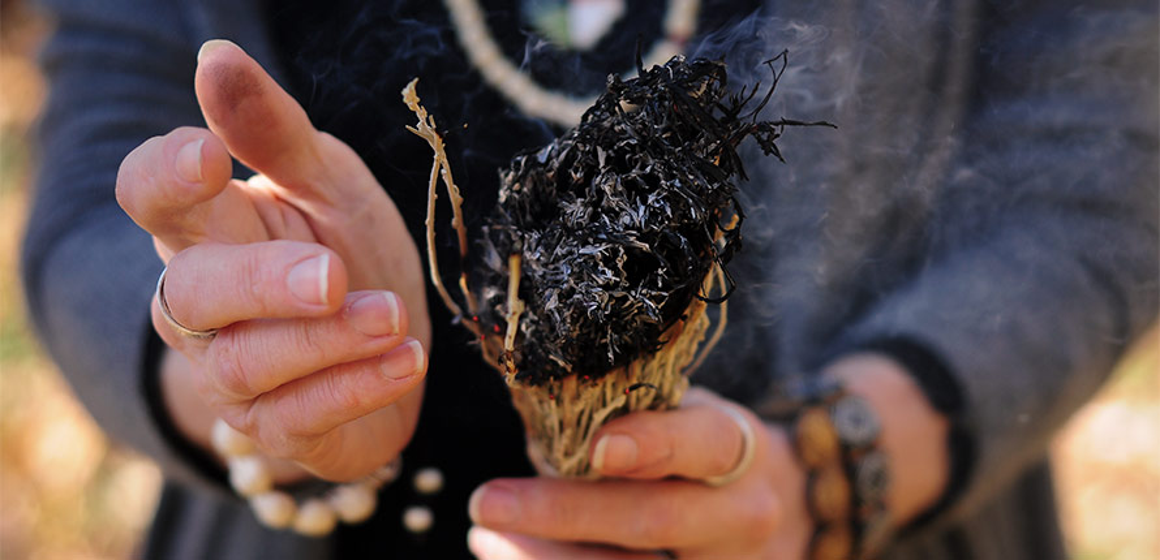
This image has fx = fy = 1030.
- the silver ring at <744, 449> actual length: 0.9 in
- range to the silver ring at <744, 449>: 13.0 in
- greater camera distance (the white beaded bracelet at <283, 503>, the dried plant stem at <455, 198>): The white beaded bracelet
- depth to the burning sage bundle: 9.8 in
